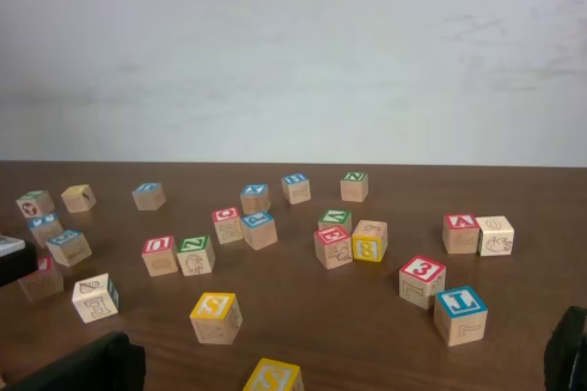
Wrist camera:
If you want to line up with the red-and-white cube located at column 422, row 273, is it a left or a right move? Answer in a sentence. Relative to the gripper, the red-and-white cube located at column 422, row 273 is on the right.
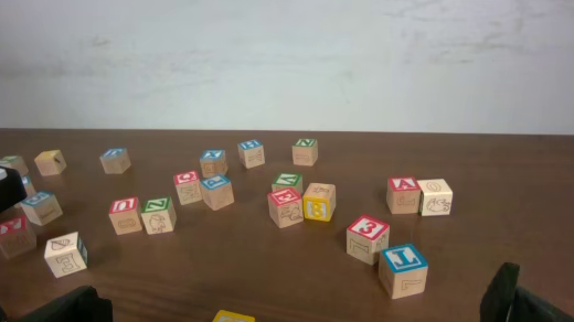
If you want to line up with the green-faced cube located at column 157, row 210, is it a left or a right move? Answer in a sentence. Relative to the gripper, the green-faced cube located at column 157, row 210 is on the left.
